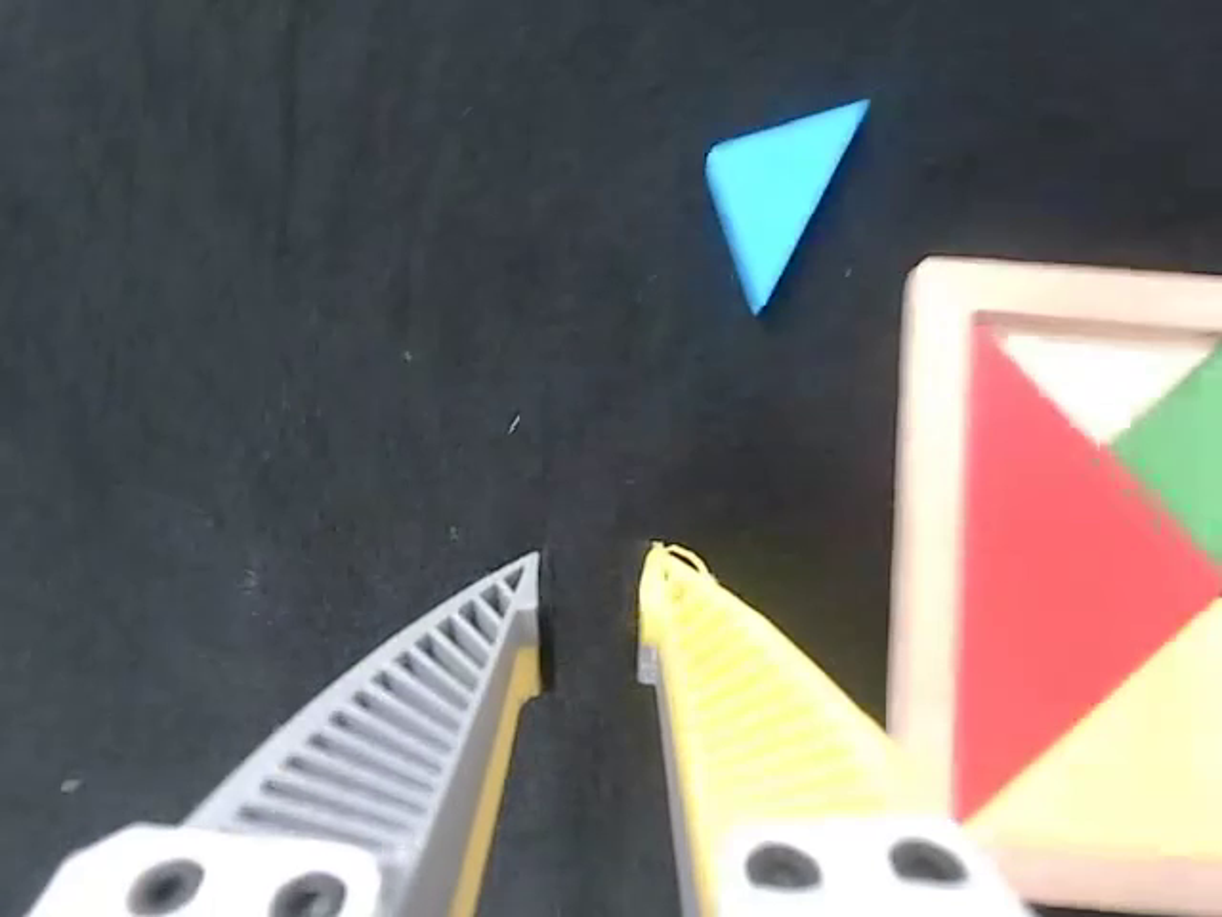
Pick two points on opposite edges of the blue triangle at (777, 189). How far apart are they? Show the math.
True size ≈ 2.5 cm
Opposite edges: (707, 153), (816, 209)
Size in the image = √((816 − 707)² + (209 − 153)²) = 123 px
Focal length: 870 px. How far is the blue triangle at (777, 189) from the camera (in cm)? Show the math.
Distance from the camera = focal length × true size ÷ size in the image = 870 × 2.5 ÷ 123 = 17.7 cm
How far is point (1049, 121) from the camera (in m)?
0.183
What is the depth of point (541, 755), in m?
0.175
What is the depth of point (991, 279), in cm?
17.4
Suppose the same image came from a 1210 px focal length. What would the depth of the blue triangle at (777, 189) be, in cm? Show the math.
Distance from the camera = focal length × true size ÷ size in the image = 1210 × 2.5 ÷ 123 = 24.6 cm
